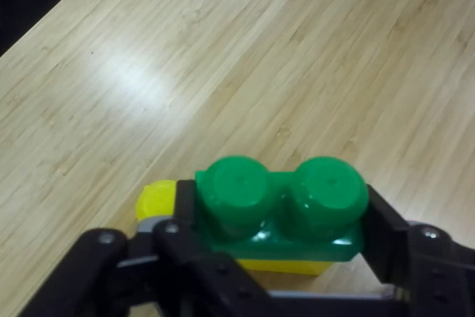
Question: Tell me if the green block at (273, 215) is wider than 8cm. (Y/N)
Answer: N

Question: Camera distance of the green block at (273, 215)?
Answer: Around 14.7cm.

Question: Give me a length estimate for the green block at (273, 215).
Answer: My estimate is 5.5cm.

